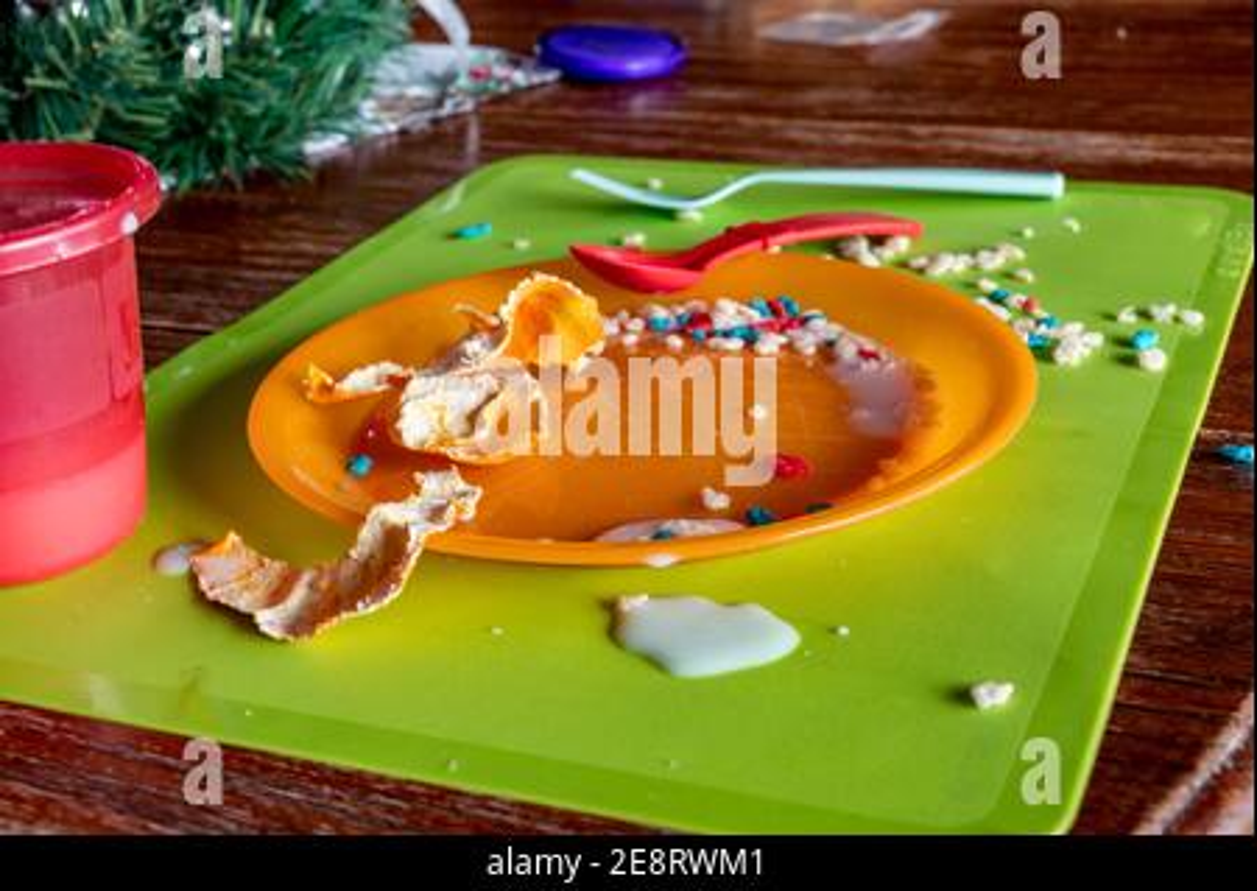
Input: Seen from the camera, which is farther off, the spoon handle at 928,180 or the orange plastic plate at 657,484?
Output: That would be the spoon handle.
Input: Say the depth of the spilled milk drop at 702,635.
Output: Approximately 0.644 m.
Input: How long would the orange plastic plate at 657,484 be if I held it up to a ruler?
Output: About 0.212 m.
